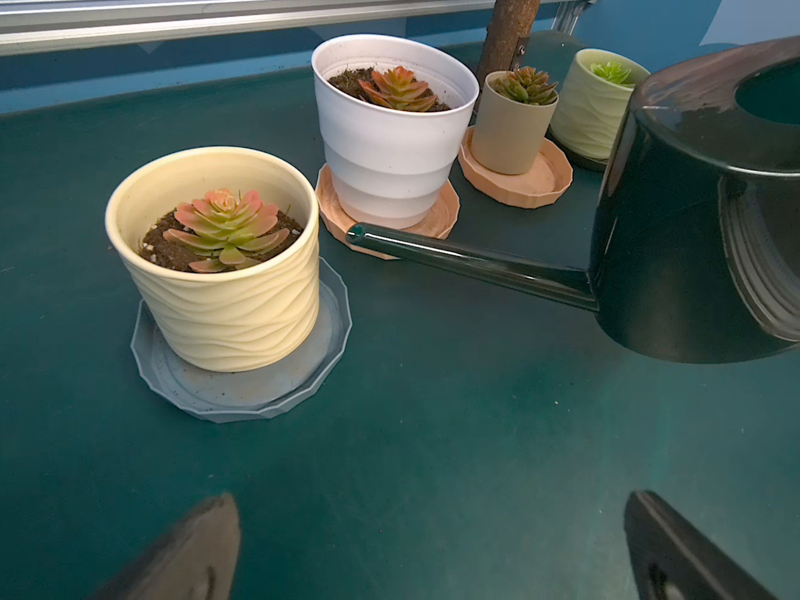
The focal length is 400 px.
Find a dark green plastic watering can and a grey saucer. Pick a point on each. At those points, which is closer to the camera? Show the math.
Dark green plastic watering can: pixel (767, 206), depth ~ 15.5 cm
Grey saucer: pixel (240, 402), depth ~ 24.9 cm
Compare the depths: 15.5 < 24.9
Closer: dark green plastic watering can
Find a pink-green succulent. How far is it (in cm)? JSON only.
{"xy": [226, 225], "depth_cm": 23.1}
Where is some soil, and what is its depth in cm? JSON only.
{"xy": [164, 252], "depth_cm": 22.6}
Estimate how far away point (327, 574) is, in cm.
20.9
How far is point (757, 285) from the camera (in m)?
0.175
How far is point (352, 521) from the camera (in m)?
0.226
